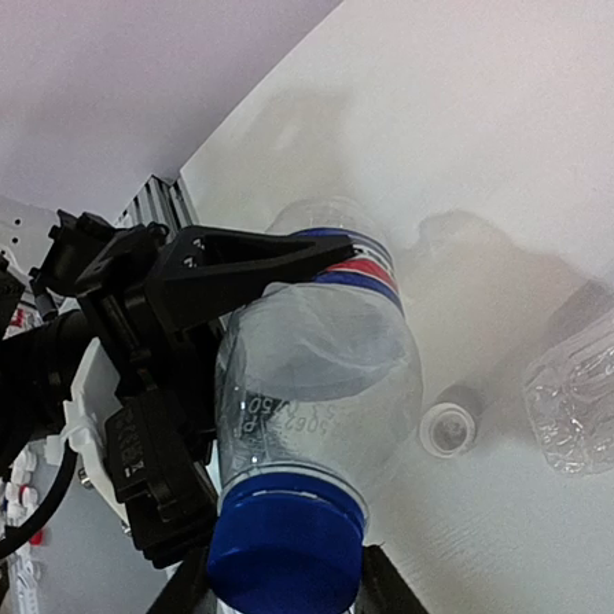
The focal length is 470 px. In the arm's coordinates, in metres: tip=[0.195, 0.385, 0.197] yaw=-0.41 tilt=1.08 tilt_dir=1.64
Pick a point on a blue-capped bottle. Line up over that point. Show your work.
Blue-capped bottle: pixel (320, 378)
Where the gripper would land: (283, 569)
Offset right in the image ≈ -0.001 m
Offset up in the image ≈ 0.050 m
Image right, in the arm's axes = (cos(yaw), sin(yaw)) = (cos(-0.41), sin(-0.41)) = (0.917, -0.399)
Image up, in the arm's axes = (-sin(yaw), cos(yaw)) = (0.399, 0.917)
Move = offset right × image right + offset up × image up = -0.001 × (0.917, -0.399) + 0.050 × (0.399, 0.917) = (0.019, 0.046) m
Target = tip + move = (0.195, 0.385) + (0.019, 0.046) = (0.214, 0.431) m
Length of the move = √(0.019² + 0.046²) = 0.050 m
Lined up before moving (within 0.02 m)? 0.050 ≥ 0.02, so no
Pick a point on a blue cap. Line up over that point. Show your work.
Blue cap: pixel (290, 529)
Where the gripper would land: (283, 569)
Offset right in the image ≈ 0.014 m
Offset up in the image ≈ 0.008 m
Image right, in the arm's axes = (cos(yaw), sin(yaw)) = (cos(-0.41), sin(-0.41)) = (0.917, -0.399)
Image up, in the arm's axes = (-sin(yaw), cos(yaw)) = (0.399, 0.917)
Move = offset right × image right + offset up × image up = 0.014 × (0.917, -0.399) + 0.008 × (0.399, 0.917) = (0.016, 0.002) m
Target = tip + move = (0.195, 0.385) + (0.016, 0.002) = (0.211, 0.387) m
Length of the move = √(0.016² + 0.002²) = 0.016 m
Lined up before moving (within 0.02 m)? 0.016 < 0.02, so yes
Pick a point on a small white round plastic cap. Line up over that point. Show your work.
Small white round plastic cap: pixel (448, 429)
Where the gripper would land: (283, 569)
Offset right in the image ≈ -0.029 m (as if seen from straight overhead; perspective puts the point's pixel right of the landing spot)
Offset up in the image ≈ 0.068 m
Image right, in the arm's axes = (cos(yaw), sin(yaw)) = (cos(-0.41), sin(-0.41)) = (0.917, -0.399)
Image up, in the arm's axes = (-sin(yaw), cos(yaw)) = (0.399, 0.917)
Move = offset right × image right + offset up × image up = -0.029 × (0.917, -0.399) + 0.068 × (0.399, 0.917) = (0.001, 0.074) m
Target = tip + move = (0.195, 0.385) + (0.001, 0.074) = (0.196, 0.459) m
Length of the move = √(0.001² + 0.074²) = 0.074 m
Lined up before moving (within 0.02 m)? 0.074 ≥ 0.02, so no
